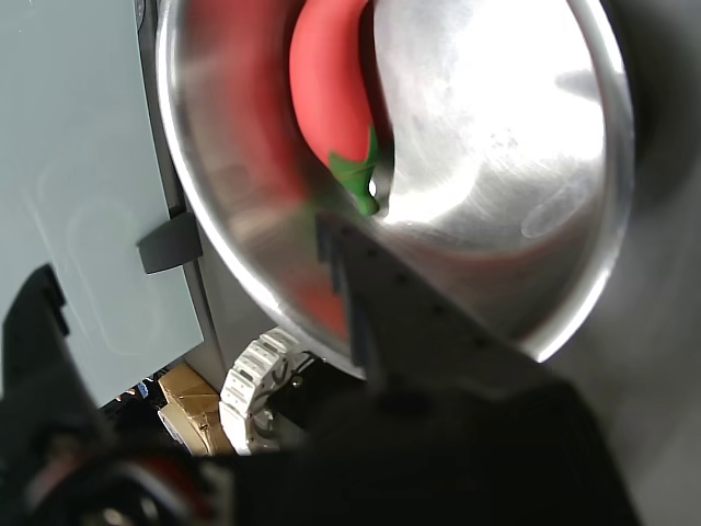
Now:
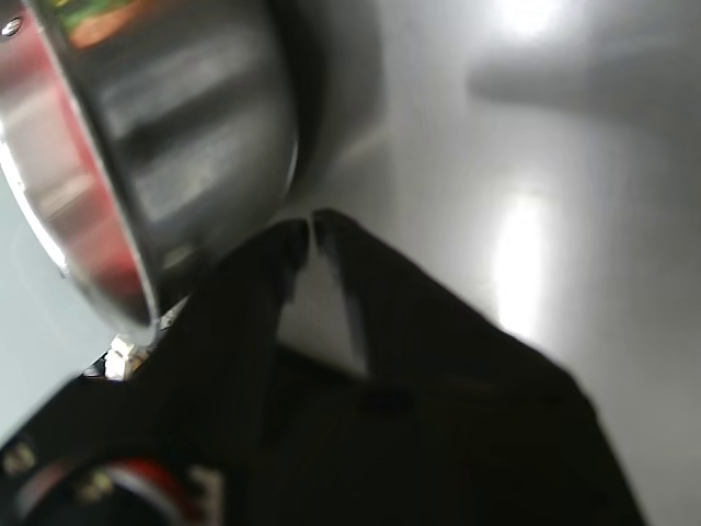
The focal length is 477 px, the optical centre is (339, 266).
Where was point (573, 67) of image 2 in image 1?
out of view
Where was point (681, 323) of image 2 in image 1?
out of view
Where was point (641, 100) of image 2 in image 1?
out of view
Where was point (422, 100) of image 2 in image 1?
out of view
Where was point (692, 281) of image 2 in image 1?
out of view
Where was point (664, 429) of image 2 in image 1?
out of view
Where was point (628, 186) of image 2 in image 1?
out of view
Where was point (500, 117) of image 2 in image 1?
out of view
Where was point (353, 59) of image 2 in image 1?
[673, 139]
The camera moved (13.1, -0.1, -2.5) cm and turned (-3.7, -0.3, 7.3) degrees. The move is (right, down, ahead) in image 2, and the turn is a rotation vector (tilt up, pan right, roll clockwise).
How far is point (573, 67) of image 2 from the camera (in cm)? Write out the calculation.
Same point in image 1: out of view, so can't triangulate
Depth ≈ 12.0 cm
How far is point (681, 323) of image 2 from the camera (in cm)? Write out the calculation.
Same point in image 1: out of view, so can't triangulate
Depth ≈ 14.0 cm
